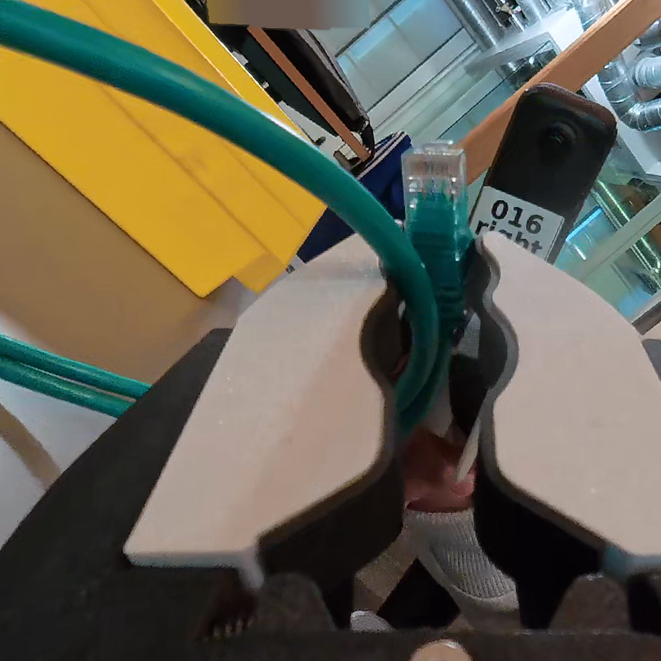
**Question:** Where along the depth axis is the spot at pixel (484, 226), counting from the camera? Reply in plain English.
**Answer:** Roughly 26.3 cm from the viewpoint.

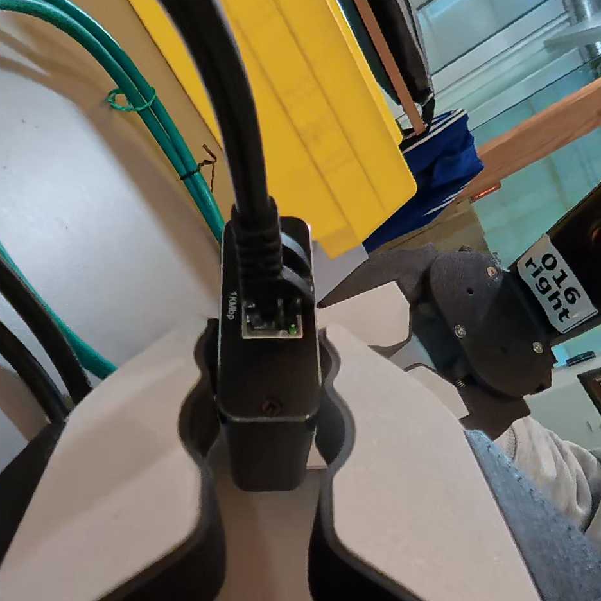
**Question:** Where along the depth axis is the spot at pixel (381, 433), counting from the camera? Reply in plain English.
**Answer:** Roughly 9.0 cm from the viewpoint.

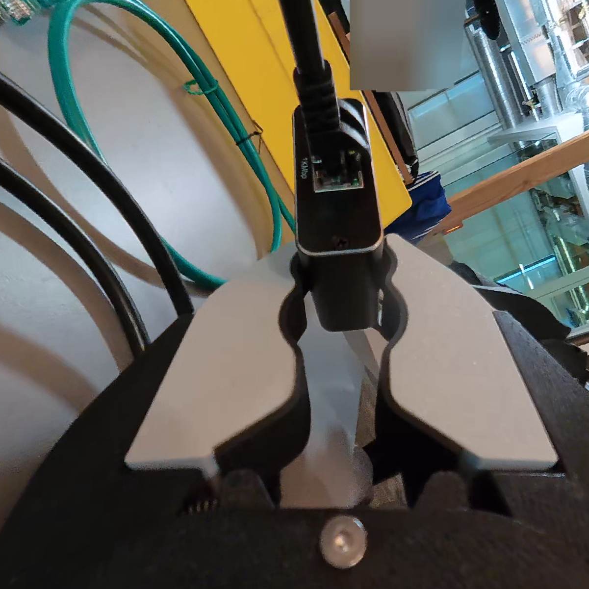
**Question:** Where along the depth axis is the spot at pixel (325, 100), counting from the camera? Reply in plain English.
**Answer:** Roughly 8.4 cm from the viewpoint.

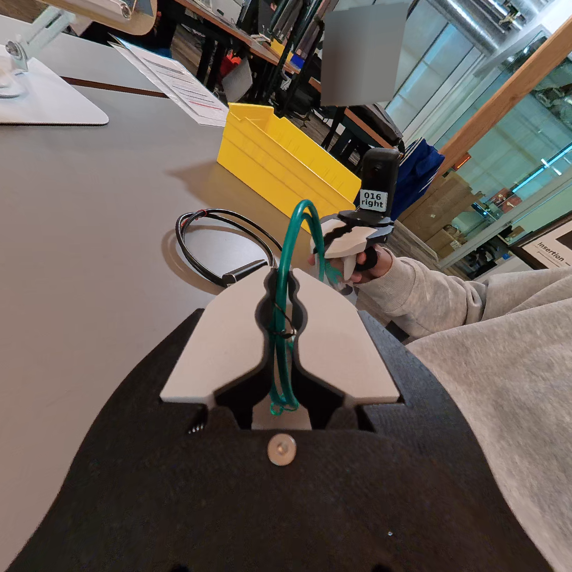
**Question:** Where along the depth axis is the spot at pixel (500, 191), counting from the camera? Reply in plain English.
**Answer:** Roughly 443.4 cm from the viewpoint.

